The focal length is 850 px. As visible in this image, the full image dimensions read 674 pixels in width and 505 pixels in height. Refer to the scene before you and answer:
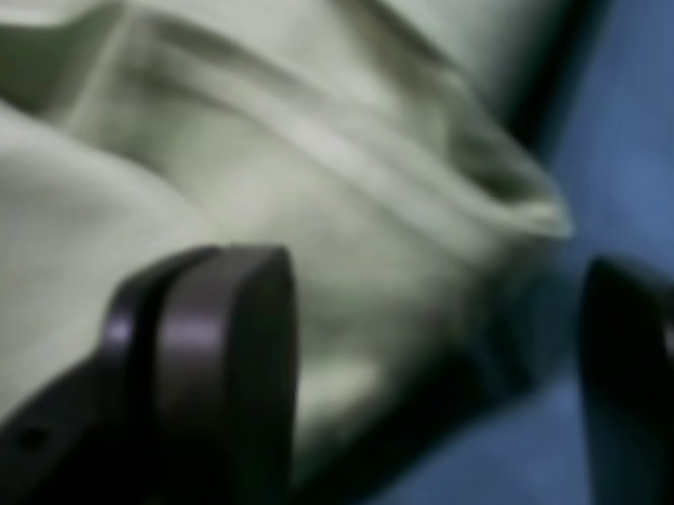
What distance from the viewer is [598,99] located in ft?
0.452

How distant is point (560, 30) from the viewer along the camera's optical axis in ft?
0.474

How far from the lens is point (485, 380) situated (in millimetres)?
134

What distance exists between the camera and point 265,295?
0.318ft

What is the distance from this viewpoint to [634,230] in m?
0.128

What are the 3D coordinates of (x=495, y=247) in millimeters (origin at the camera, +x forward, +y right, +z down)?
(115, 22, -1)

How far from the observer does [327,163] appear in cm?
12.9

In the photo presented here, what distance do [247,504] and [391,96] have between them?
0.069 metres

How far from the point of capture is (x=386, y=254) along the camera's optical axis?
0.120 m

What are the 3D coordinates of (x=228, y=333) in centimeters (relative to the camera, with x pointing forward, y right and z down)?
(8.5, -1.0, 0.8)

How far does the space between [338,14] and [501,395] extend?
0.067 meters

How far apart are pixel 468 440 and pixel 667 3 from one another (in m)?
0.077

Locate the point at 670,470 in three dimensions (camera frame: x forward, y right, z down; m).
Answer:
(0.077, 0.032, 0.021)

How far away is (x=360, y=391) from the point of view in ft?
0.420

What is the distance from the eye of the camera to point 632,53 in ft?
0.450

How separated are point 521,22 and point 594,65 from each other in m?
0.016
